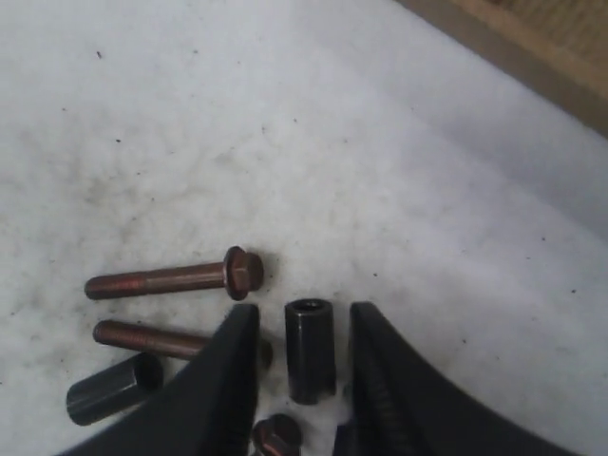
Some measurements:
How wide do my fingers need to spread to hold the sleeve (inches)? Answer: 0.7 inches
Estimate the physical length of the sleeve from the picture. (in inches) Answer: 1.4 inches
